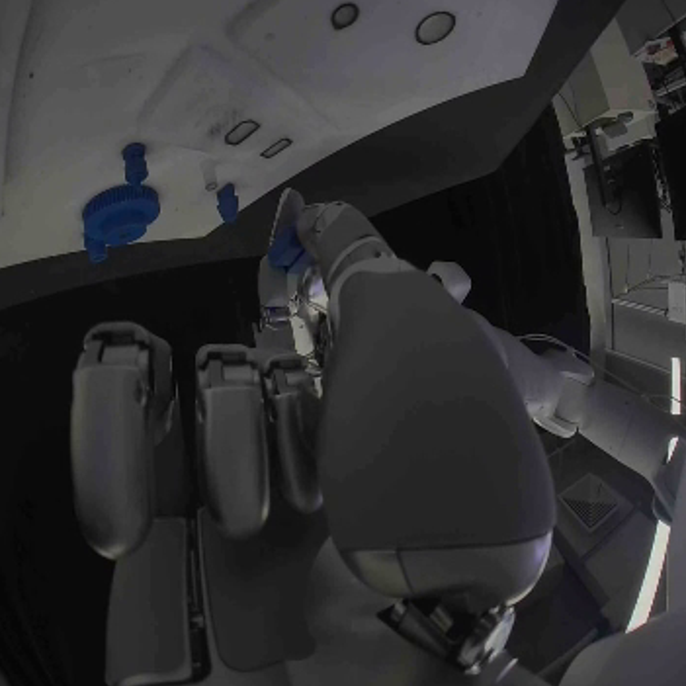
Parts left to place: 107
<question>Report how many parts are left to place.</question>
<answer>There are 107 parts left to place.</answer>
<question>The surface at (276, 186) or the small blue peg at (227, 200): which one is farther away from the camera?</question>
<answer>surface at (276, 186)</answer>
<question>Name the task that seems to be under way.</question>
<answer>Handling small blue plastic parts</answer>
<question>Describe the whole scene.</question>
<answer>A grey robot hand with several fingers fills much of the view, next to a pale surface holding a blue gear and some smaller blue parts. The surface also has a few dark-outlined round and angular shapes on it. Dark fabric, other robot parts and some equipment can be seen in the background.</answer>
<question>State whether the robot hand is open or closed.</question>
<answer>The hand looks partly closed, with a blue object near the tip of its thumb.</answer>
